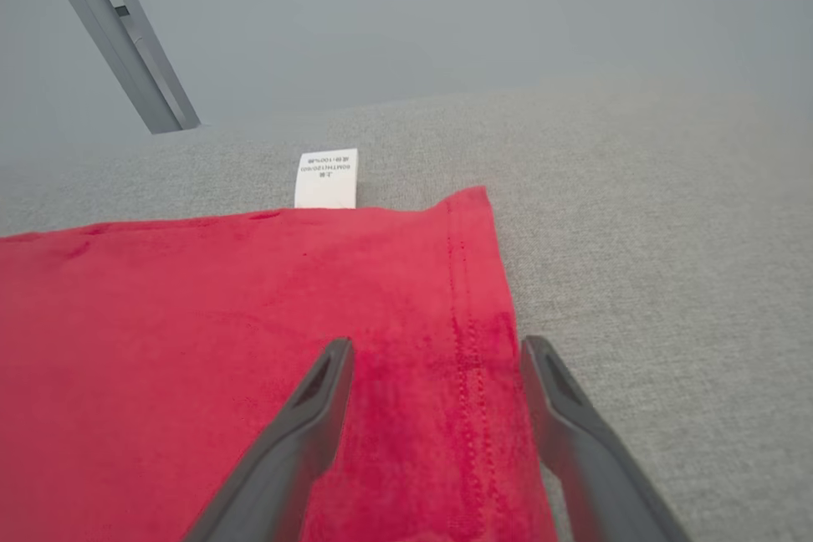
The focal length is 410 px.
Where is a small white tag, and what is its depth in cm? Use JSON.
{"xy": [326, 181], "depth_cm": 17.4}
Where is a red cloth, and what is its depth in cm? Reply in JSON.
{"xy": [110, 344], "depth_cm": 13.9}
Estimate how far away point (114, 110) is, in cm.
53.8
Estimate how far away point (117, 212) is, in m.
0.20
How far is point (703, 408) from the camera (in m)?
0.11
